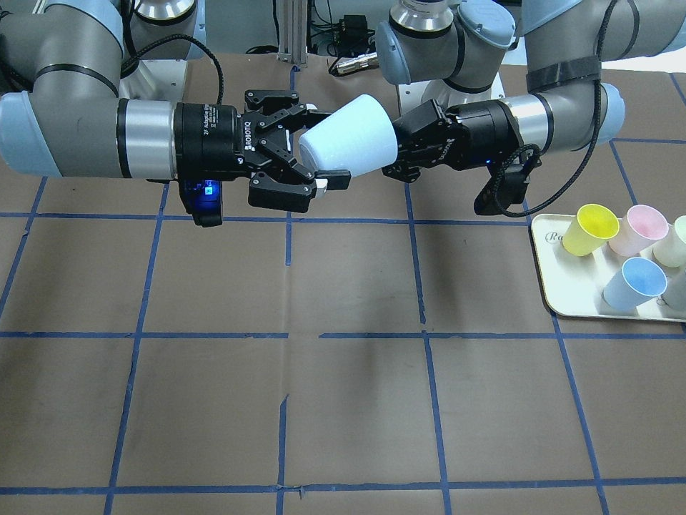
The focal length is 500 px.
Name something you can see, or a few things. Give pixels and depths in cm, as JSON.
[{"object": "pink plastic cup", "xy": [642, 225], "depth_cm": 94.3}, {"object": "black power adapter", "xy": [353, 37], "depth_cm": 222.2}, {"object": "yellow plastic cup", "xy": [588, 232], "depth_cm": 89.9}, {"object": "cream plastic tray", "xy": [572, 286], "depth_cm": 91.8}, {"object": "aluminium frame post", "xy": [292, 14], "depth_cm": 109.4}]
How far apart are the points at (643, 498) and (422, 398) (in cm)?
35.3
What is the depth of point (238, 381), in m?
0.806
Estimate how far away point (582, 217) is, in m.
0.928
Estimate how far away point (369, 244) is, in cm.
95.0
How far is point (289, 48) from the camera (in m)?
1.159
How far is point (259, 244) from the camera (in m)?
0.942
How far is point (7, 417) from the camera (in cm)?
76.7
